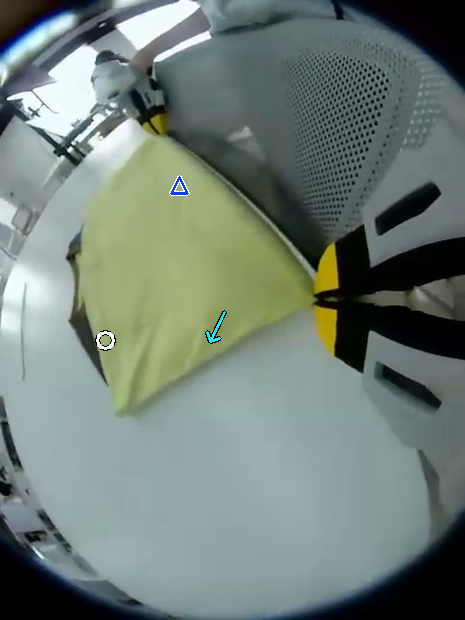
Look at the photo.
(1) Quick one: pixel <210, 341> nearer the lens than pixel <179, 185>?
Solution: yes
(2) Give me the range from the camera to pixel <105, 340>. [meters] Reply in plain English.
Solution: It's about 0.177 m away.
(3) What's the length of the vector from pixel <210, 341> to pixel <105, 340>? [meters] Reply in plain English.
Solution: They're about 0.117 m apart.
